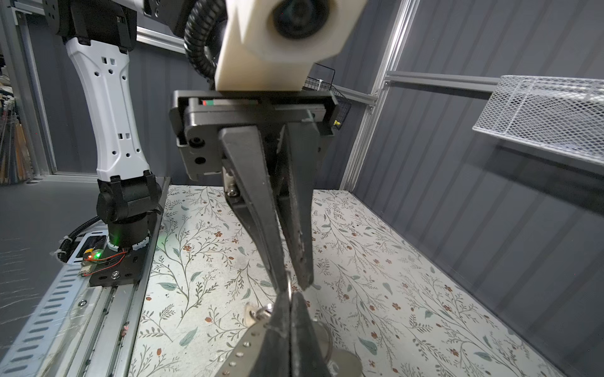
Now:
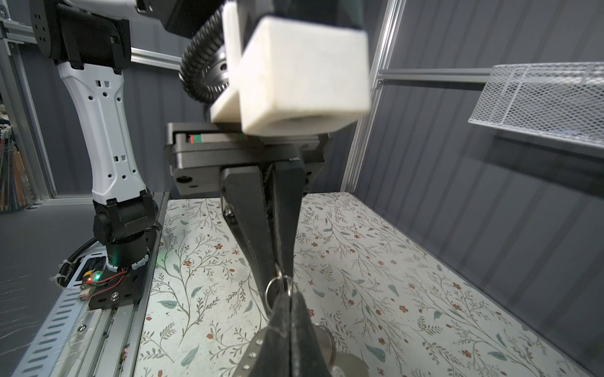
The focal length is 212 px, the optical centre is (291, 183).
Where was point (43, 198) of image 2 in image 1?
[43, 173]
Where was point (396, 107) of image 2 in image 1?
[401, 110]
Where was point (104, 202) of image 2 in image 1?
[108, 179]
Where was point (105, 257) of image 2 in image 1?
[105, 236]
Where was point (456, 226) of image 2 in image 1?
[451, 231]
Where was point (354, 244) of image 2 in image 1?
[351, 242]
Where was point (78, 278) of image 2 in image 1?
[79, 255]
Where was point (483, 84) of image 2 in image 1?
[490, 93]
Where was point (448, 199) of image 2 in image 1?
[445, 204]
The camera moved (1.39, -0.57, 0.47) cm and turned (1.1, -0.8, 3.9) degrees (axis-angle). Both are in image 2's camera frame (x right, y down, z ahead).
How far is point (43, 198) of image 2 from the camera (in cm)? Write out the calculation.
Match in image 1: (43, 173)
Lens distortion: small
Without the rotation = (43, 173) rotated by (-1.1, 0.8, -3.9) degrees = (50, 194)
Disparity in x = 50 − 43 = 7 px, too small to triangulate
Depth ≈ 56.7 cm
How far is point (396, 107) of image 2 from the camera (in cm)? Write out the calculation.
Match in image 1: (401, 110)
Lens distortion: small
Without the rotation = (401, 110) rotated by (-1.1, 0.8, -3.9) degrees = (399, 107)
Disparity in x = 399 − 396 = 3 px, too small to triangulate
Depth ≈ 77.1 cm
